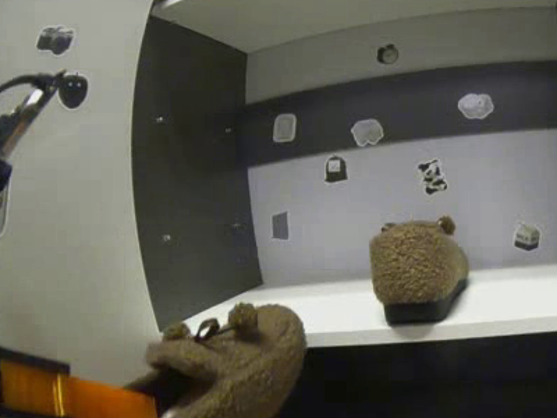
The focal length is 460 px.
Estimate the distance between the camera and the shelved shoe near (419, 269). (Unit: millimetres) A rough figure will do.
368mm
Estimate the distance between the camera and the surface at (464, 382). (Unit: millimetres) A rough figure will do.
562mm
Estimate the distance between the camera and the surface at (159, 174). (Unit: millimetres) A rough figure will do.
579mm
